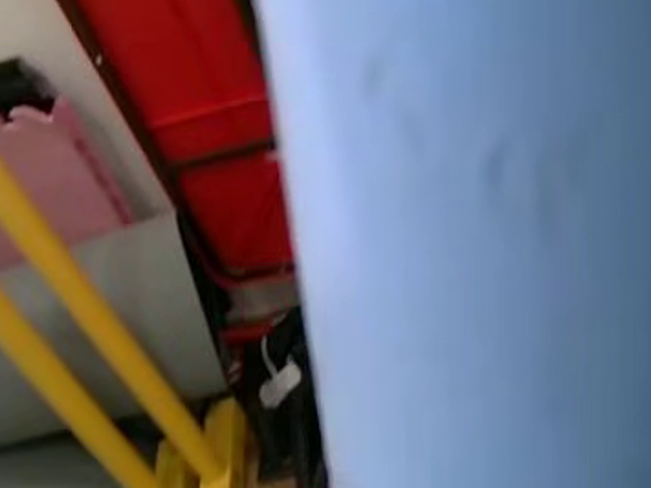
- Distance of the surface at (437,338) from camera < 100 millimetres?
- Yes.
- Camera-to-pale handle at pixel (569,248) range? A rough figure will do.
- 60 millimetres.
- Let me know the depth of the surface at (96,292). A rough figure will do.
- 838 millimetres.
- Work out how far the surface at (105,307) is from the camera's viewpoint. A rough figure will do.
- 849 millimetres.
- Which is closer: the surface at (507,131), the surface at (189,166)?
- The surface at (507,131).
